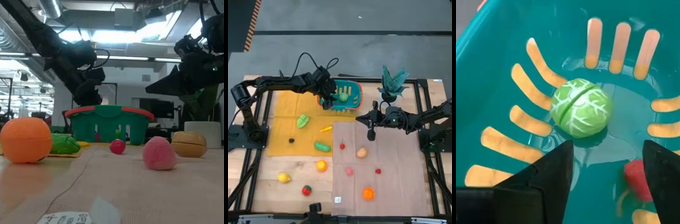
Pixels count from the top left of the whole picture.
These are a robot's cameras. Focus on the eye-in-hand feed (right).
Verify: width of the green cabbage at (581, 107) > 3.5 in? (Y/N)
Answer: N
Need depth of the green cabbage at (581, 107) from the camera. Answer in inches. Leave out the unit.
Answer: 5.7
